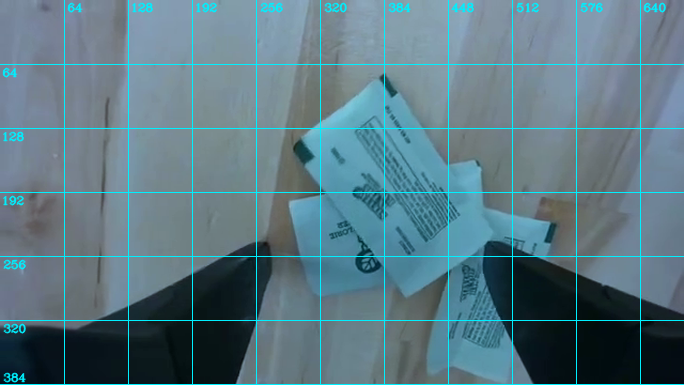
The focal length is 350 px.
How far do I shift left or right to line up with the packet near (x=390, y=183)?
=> right: 0.4 cm
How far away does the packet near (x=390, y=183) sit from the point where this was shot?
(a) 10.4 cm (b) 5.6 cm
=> a
